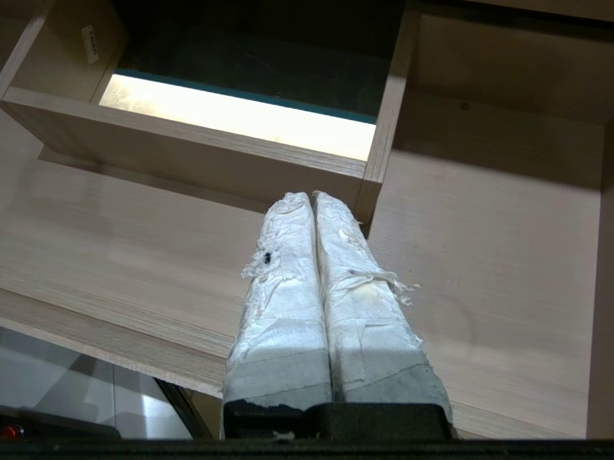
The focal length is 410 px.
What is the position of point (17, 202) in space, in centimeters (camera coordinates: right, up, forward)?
(-36.3, 3.4, 49.0)

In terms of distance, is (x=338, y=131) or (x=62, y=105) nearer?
(x=62, y=105)

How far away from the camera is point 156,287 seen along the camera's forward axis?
0.460m

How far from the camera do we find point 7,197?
49.2cm

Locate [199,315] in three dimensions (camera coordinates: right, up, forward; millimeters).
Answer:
(-120, -95, 451)

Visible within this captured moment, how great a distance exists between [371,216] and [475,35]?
0.701 feet

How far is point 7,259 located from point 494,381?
1.841ft

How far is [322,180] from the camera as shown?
0.397 metres

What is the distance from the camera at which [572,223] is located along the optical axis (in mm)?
487

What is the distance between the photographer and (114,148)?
45.0cm

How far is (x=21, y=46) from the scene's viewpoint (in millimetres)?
426

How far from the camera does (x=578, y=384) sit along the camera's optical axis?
1.424ft

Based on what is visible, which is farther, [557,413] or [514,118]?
[514,118]

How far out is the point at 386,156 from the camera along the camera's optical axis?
38.3 centimetres

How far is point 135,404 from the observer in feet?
1.422

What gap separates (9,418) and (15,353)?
0.069m

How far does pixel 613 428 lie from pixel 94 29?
71.8cm

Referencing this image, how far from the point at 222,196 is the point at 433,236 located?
0.819 feet

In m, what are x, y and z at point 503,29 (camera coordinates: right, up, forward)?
(0.193, 0.198, 0.425)

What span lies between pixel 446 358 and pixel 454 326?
3.5 cm

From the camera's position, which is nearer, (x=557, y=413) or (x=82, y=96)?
(x=557, y=413)
